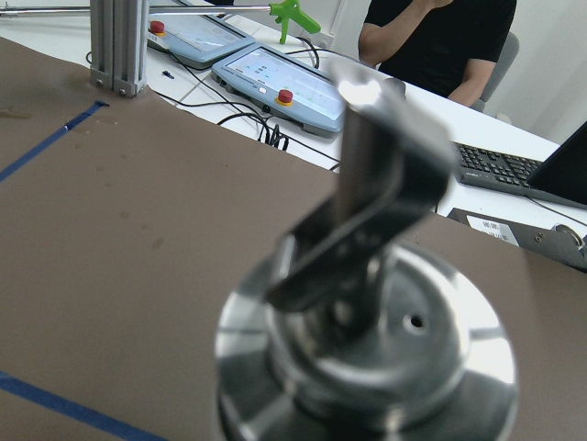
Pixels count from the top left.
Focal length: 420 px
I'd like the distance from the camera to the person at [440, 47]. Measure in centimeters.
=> approx. 139.8 centimeters
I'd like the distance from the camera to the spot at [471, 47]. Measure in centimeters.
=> approx. 137.7 centimeters
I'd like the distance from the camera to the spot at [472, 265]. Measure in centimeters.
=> approx. 54.5 centimeters
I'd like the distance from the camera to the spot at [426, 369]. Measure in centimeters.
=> approx. 13.6 centimeters
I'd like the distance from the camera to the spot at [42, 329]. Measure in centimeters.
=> approx. 33.4 centimeters
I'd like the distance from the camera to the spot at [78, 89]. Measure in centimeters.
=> approx. 56.1 centimeters
